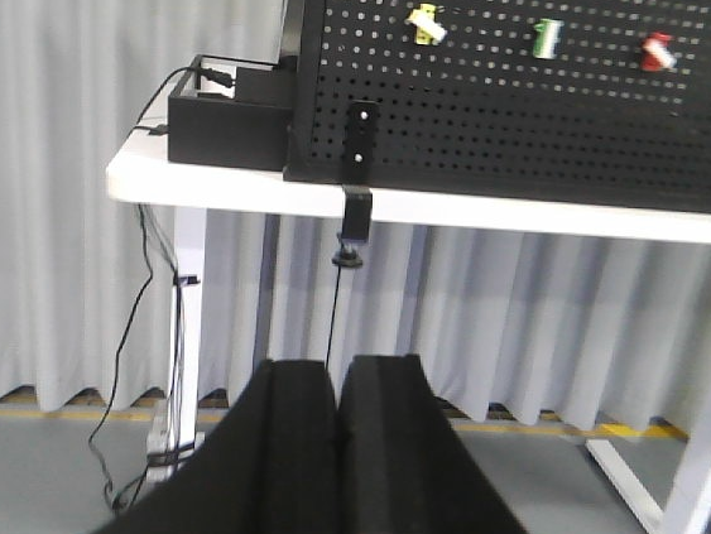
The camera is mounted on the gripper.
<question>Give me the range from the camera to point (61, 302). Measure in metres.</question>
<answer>Close to 1.43 metres.</answer>
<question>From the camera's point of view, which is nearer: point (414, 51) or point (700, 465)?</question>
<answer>Point (414, 51).</answer>
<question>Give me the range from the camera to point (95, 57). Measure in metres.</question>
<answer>About 1.23 metres.</answer>
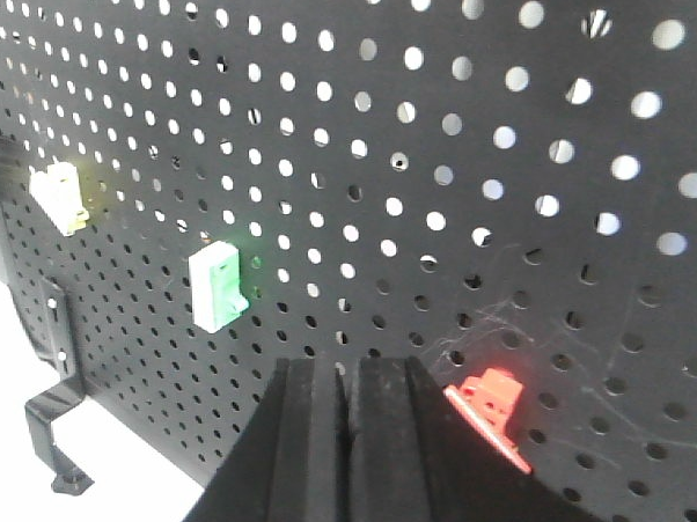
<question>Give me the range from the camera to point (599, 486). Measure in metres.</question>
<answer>Close to 0.19 metres.</answer>
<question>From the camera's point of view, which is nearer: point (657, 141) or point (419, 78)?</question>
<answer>Point (657, 141).</answer>
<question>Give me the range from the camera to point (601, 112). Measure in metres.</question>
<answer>About 0.15 metres.</answer>
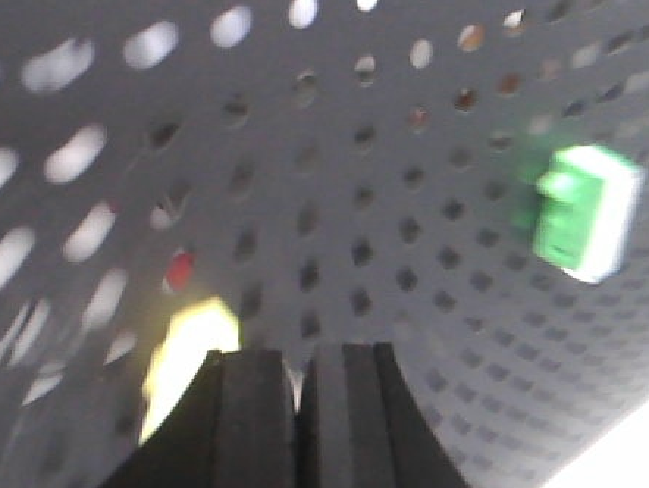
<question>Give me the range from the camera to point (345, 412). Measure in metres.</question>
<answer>Close to 0.09 metres.</answer>
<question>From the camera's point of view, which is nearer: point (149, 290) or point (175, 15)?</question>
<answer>Point (175, 15).</answer>
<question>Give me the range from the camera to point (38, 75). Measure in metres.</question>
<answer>About 0.11 metres.</answer>
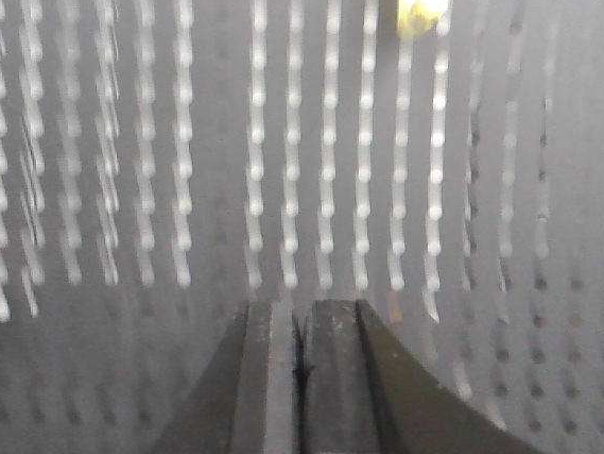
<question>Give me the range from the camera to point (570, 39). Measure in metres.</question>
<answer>Close to 0.23 metres.</answer>
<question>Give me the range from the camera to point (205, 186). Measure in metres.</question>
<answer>About 0.23 metres.</answer>
